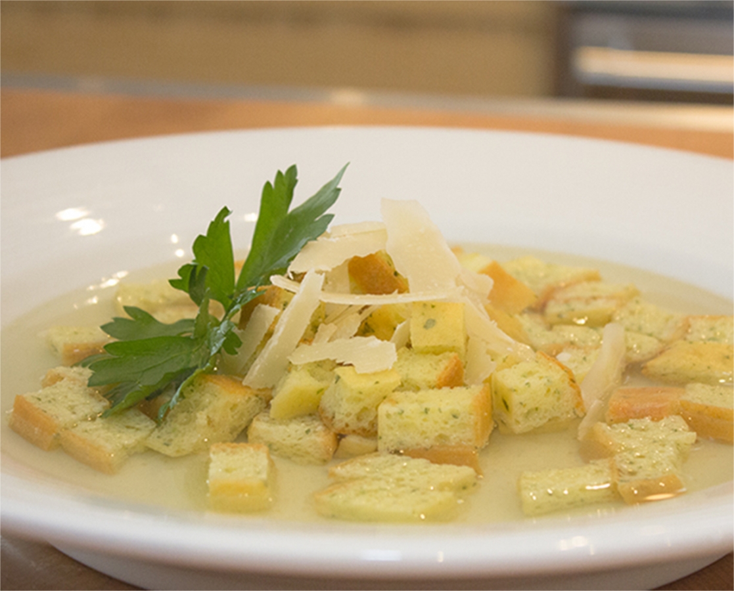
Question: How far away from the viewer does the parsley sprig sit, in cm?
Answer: 26.5 cm

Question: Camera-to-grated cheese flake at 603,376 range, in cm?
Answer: 26.5 cm

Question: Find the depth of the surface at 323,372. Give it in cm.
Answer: 25.4 cm

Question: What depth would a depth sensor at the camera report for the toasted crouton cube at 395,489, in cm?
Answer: 22.6 cm

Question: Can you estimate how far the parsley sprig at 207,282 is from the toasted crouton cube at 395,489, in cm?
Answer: 6.5 cm

